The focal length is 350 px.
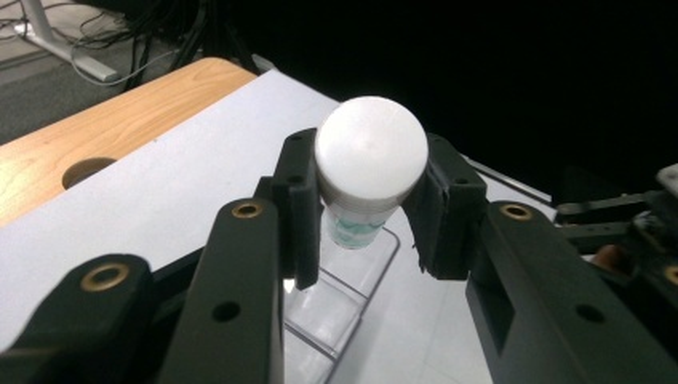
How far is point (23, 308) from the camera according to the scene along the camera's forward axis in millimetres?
207

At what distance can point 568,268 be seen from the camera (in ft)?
0.203

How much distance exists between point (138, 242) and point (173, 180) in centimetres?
6.7

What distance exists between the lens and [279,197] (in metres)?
0.084

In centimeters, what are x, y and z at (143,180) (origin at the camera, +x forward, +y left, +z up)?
(29.2, 16.6, 1.0)

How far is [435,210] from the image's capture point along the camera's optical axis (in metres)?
0.089

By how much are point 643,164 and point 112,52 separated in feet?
6.188

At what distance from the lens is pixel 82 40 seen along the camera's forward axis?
1453 millimetres

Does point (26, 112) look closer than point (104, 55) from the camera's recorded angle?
Yes

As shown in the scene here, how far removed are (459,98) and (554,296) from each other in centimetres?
78.1

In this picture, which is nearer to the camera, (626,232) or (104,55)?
(626,232)

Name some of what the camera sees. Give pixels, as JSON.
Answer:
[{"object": "small bottle", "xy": [362, 210]}]

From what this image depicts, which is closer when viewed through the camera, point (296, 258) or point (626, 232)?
point (296, 258)

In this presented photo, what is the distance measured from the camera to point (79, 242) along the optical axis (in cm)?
24.2

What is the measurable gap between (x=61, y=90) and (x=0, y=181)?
4.349 feet

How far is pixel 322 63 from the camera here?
0.874 m

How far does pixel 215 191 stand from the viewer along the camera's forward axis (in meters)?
0.301

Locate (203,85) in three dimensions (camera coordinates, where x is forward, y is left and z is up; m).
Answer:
(0.438, 0.171, 0.135)
